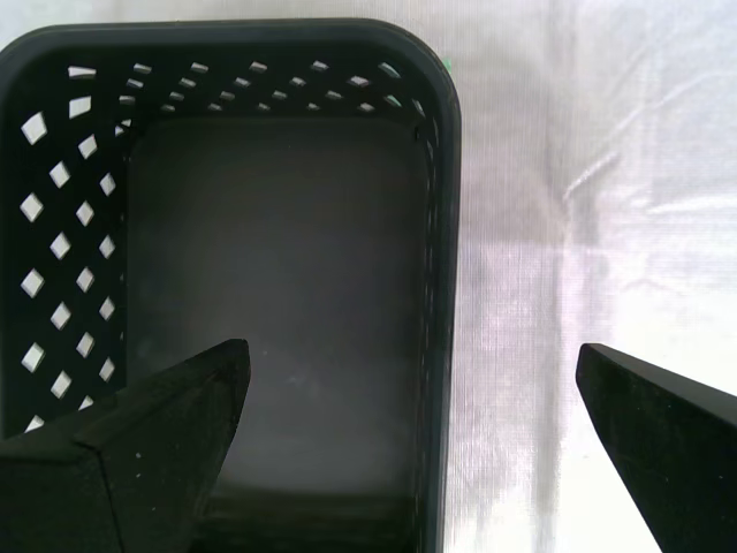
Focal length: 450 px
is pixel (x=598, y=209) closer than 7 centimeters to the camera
no
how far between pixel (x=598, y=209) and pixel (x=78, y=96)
Estimated: 18.0 centimeters.
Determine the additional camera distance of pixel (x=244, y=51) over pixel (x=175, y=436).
4.9 centimeters, approximately.
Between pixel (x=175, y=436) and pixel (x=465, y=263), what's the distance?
Approximately 11.8 centimeters.
